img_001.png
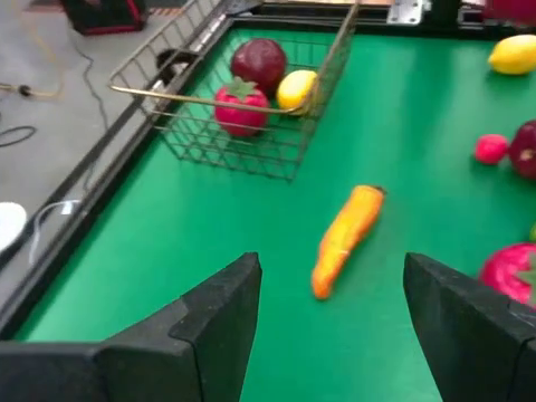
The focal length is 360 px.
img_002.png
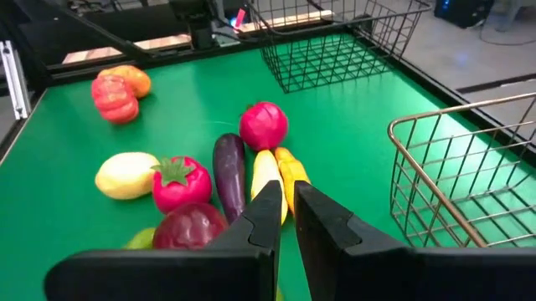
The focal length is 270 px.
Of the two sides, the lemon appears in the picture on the left.
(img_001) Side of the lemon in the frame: right.
